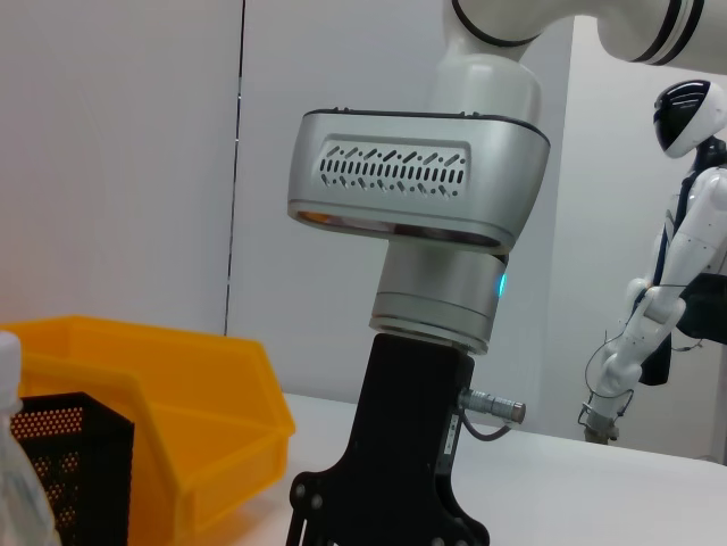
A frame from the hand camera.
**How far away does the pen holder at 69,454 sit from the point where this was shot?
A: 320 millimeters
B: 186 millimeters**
A: 320 millimeters

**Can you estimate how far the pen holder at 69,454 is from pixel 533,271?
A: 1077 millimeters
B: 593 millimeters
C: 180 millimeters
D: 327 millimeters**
B: 593 millimeters

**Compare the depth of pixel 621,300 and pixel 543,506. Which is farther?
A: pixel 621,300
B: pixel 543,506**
A: pixel 621,300

